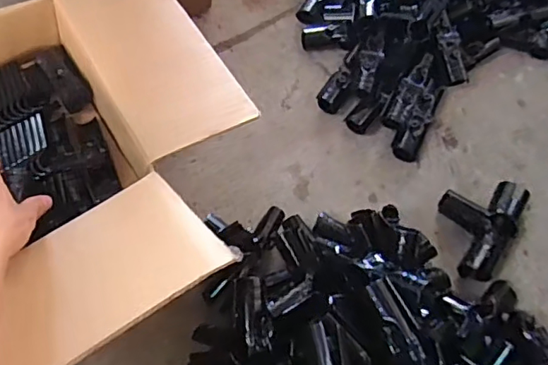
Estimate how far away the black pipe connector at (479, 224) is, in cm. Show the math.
Edge pixels: (526, 189), (461, 277)
True size ≈ 13.1 cm
Size in pixels = √((526 - 461)² + (277 - 189)²) = 109 px
Focal length ≈ 530 px
Depth = focal length · true size / size in pixels = 530 · 13.1 / 109 = 63.7 cm
